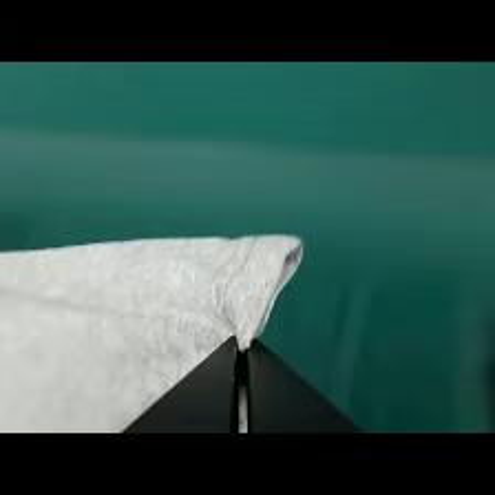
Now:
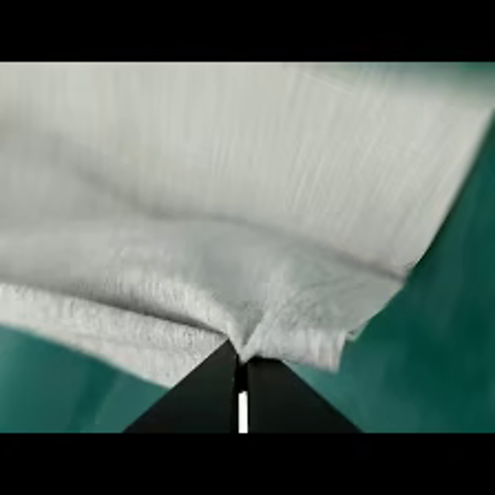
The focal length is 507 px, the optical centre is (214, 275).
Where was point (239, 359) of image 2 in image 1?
on the gripper
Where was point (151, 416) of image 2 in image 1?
on the gripper
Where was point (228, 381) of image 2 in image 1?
on the gripper
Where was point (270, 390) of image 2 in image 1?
on the gripper
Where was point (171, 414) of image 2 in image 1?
on the gripper
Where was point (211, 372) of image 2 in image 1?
on the gripper
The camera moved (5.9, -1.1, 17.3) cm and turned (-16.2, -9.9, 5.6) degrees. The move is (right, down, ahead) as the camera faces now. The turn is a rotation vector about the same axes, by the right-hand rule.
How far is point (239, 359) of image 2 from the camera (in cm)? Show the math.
In image 1: it moves with the camera, so can't triangulate
Depth by eye ≈ 14.7 cm
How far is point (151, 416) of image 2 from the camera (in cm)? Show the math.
In image 1: it moves with the camera, so can't triangulate
Depth by eye ≈ 11.1 cm
